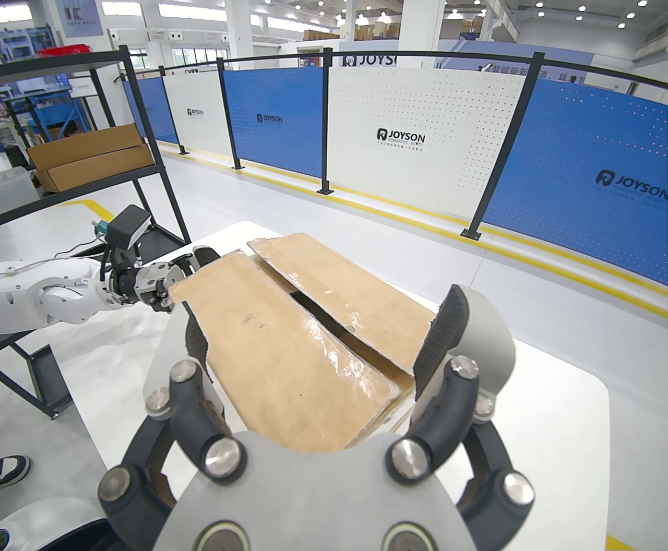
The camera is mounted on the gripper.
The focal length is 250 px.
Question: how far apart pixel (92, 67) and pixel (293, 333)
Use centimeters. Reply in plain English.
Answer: From pixel (92, 67) to pixel (293, 333) it is 111 cm.

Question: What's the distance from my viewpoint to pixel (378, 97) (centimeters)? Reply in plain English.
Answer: The range from the camera to pixel (378, 97) is 197 cm.

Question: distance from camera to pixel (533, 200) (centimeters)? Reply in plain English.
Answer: The distance from the camera to pixel (533, 200) is 172 cm.

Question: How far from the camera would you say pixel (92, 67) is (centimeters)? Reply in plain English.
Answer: In this image, the depth of pixel (92, 67) is roughly 71 cm.

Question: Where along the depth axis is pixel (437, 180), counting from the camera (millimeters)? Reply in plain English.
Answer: The camera sees pixel (437, 180) at a depth of 2058 mm.

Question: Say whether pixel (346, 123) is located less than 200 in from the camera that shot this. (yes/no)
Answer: yes

